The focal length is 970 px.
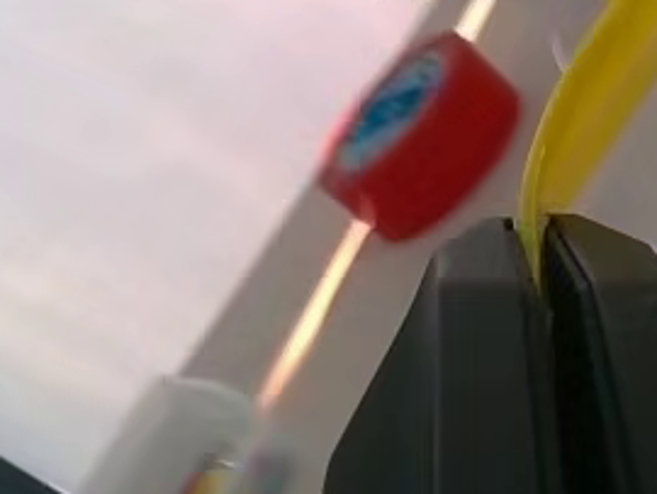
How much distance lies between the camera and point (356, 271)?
50.0cm

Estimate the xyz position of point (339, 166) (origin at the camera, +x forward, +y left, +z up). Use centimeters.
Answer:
(48.8, -0.6, 4.1)

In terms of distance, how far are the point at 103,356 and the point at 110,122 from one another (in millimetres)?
199

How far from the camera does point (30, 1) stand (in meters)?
0.797

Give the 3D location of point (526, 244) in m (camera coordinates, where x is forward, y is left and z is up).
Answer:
(0.092, -0.019, 0.000)

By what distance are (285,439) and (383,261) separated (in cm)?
9.6

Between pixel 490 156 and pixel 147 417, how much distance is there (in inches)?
8.84

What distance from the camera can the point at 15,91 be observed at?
2.628 feet

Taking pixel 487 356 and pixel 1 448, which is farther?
pixel 1 448

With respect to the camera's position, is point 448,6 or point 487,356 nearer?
point 487,356

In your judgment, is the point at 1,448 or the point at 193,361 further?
the point at 1,448

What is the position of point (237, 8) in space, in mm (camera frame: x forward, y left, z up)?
(877, 82, 218)

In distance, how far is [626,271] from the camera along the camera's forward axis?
0.257ft

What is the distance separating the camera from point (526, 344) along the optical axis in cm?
7.1

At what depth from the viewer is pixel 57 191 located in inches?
32.48

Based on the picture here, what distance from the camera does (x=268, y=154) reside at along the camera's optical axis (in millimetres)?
900

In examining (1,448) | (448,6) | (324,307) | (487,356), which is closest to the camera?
(487,356)

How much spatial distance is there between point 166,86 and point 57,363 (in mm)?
252

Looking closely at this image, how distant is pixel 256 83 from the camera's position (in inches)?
35.07

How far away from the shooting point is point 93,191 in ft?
2.747

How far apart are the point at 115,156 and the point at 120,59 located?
0.274 ft

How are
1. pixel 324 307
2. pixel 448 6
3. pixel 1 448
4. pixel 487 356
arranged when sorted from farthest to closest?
pixel 1 448 > pixel 448 6 > pixel 324 307 > pixel 487 356

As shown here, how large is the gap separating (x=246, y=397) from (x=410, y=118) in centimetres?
17.0
